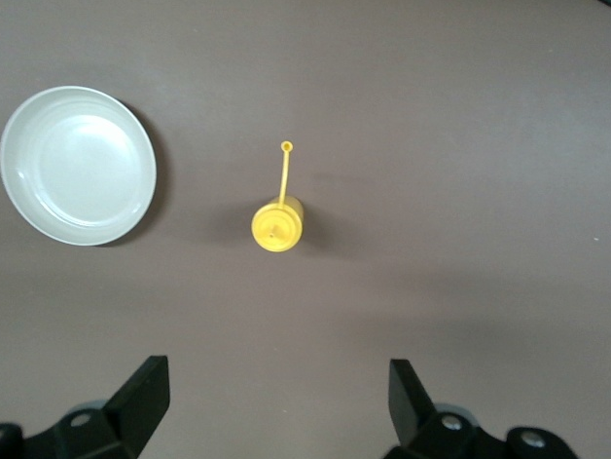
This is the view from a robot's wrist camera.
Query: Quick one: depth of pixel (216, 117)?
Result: Close to 0.483 metres.
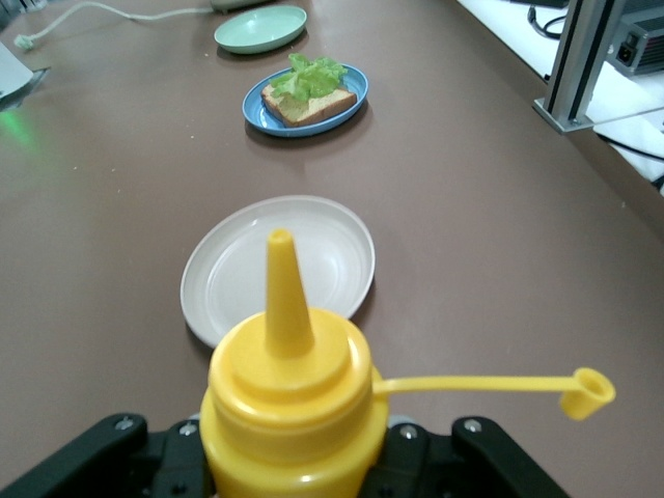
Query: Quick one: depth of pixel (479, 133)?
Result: Close to 0.533 metres.
